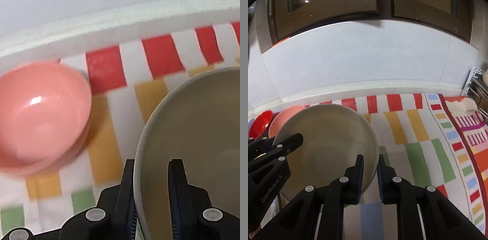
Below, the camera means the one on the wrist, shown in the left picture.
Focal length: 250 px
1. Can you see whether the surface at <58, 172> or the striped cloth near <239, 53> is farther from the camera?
the striped cloth near <239, 53>
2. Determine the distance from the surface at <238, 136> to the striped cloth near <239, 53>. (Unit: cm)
21 cm
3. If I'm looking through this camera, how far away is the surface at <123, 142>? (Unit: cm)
25 cm
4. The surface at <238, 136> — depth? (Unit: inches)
5 in
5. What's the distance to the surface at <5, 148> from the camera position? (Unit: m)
0.24 m
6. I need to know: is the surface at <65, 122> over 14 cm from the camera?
yes
